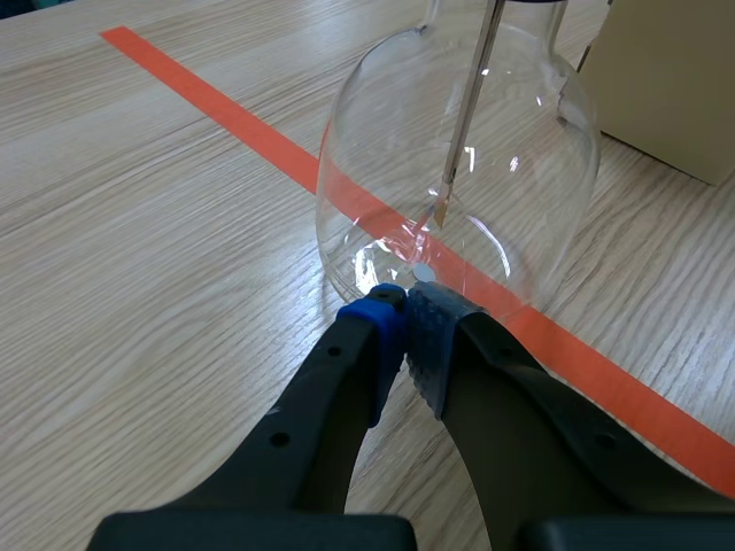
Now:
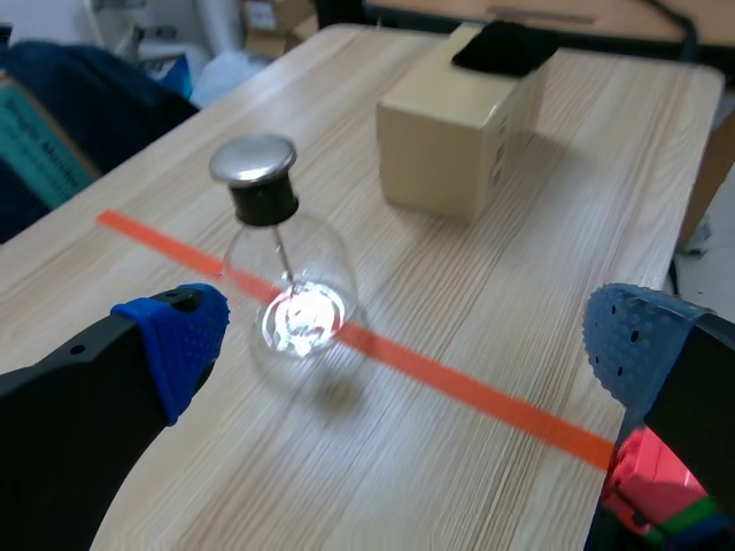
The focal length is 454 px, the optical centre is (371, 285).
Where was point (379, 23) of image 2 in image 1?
out of view
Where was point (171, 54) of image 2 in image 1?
out of view
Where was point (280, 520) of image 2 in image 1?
out of view
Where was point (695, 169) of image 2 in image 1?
out of view
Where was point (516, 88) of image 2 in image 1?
out of view
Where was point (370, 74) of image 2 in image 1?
out of view
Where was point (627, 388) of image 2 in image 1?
on the gripper
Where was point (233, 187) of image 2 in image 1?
out of view
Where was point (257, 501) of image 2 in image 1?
out of view
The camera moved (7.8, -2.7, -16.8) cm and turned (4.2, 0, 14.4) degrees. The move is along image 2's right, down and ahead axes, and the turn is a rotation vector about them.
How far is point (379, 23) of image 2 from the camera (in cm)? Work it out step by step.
Match in image 1: out of view, so can't triangulate
Estimated depth ≈ 84.1 cm
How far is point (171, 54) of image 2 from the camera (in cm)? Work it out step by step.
Match in image 1: out of view, so can't triangulate
Estimated depth ≈ 209.1 cm
